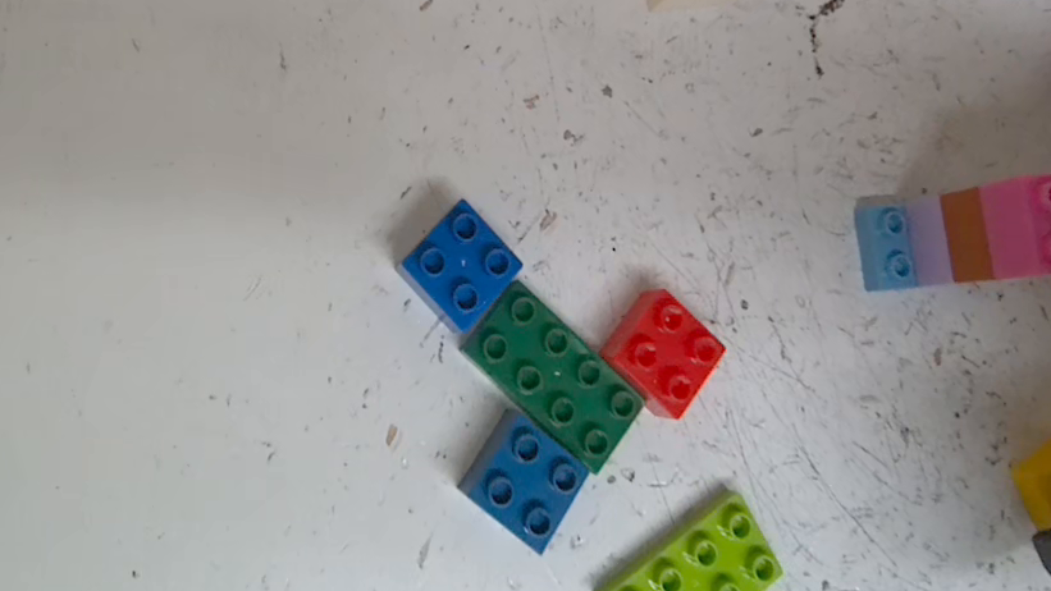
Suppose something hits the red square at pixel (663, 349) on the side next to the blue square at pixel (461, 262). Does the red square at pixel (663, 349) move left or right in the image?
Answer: Right
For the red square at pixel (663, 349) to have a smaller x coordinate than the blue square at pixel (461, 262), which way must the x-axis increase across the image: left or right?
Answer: Left
